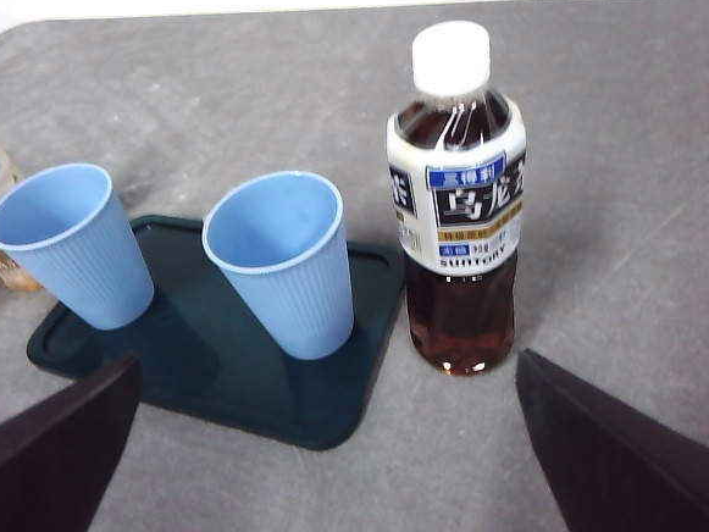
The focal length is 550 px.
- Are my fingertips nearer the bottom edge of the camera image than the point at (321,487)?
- No
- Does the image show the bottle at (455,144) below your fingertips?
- No
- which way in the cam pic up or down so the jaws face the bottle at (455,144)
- Up
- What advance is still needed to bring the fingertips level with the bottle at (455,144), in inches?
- 4.6 inches
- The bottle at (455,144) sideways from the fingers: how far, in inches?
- Right 2.0 inches
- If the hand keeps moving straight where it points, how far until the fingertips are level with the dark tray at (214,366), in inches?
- 8.4 inches
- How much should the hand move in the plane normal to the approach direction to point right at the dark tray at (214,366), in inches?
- Left 3.1 inches; down 5.8 inches
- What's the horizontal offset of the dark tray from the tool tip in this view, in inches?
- Left 3.1 inches
